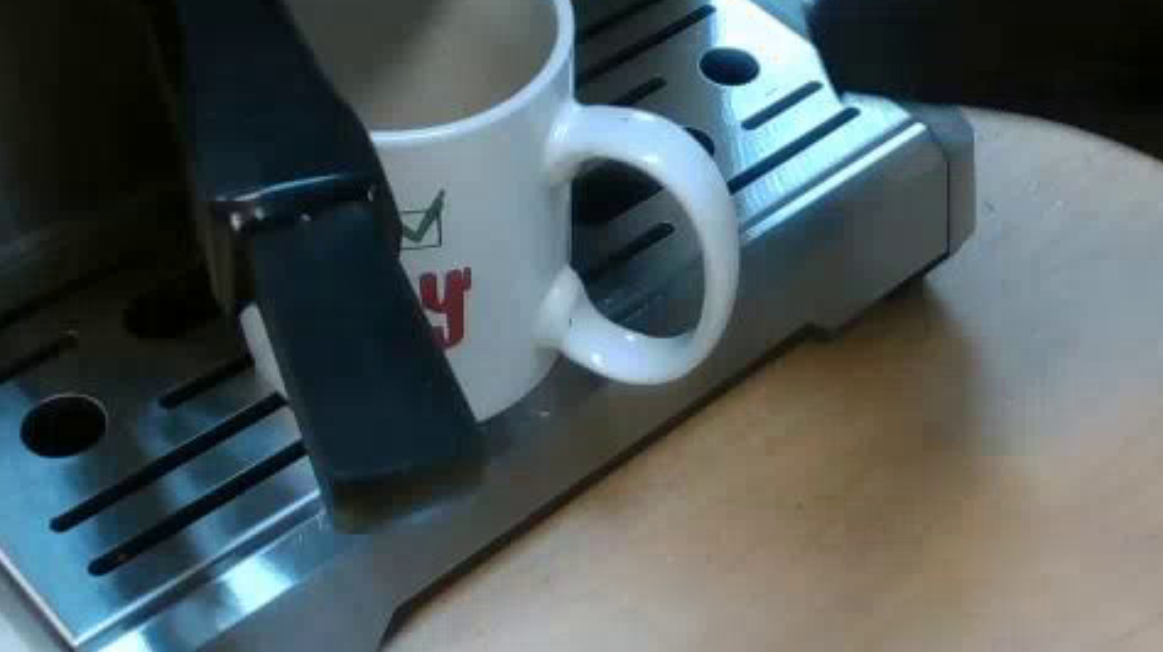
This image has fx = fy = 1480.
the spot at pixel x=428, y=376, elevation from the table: 19 cm.
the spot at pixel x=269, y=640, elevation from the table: 4 cm.
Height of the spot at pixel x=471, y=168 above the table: 14 cm.
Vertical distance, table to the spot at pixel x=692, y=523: 0 cm.
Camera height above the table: 34 cm.
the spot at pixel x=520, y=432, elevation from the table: 5 cm.
